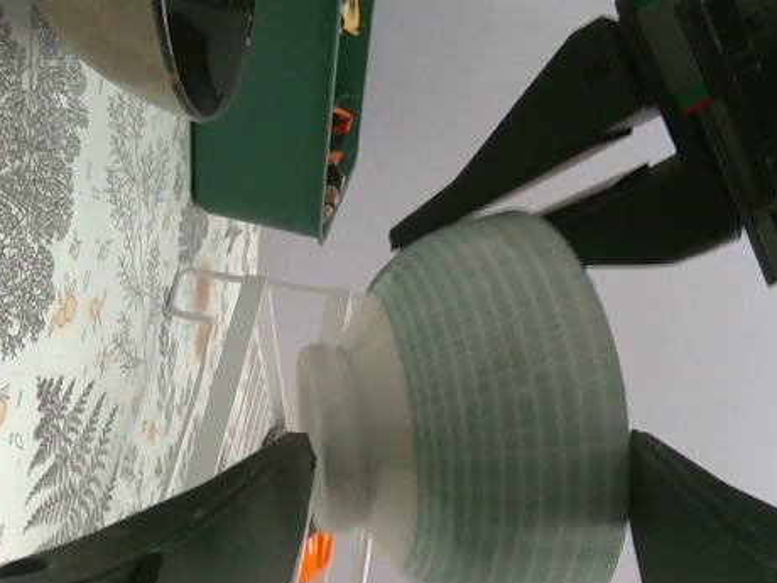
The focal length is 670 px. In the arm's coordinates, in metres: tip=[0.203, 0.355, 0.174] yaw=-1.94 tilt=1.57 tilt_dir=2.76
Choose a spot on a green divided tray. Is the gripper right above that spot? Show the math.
Green divided tray: pixel (262, 156)
Going straight down, the gripper lands at: (367, 434)
Gap right in the image ≈ -0.126 m
Gap up in the image ≈ -0.272 m, after correcting for the viewing angle (in raw pixels, the point is above the landing spot)
Image right, in the arm's axes = (cos(yaw), sin(yaw)) = (cos(-1.94), sin(-1.94)) = (-0.361, -0.933)
Image up, in the arm's axes = (-sin(yaw), cos(yaw)) = (0.933, -0.361)
Move = gap right * image right + gap up * image up = -0.126 * (-0.361, -0.933) + (-0.272) * (0.933, -0.361) = (-0.208, 0.216) m
New position = tip + move = (0.203, 0.355) + (-0.208, 0.216) = (-0.005, 0.571) m
Distance to move = sqrt((-0.208)^2 + 0.216^2) = 0.300 m
Lined up (within 0.02 m)? 0.300 >= 0.02, so no
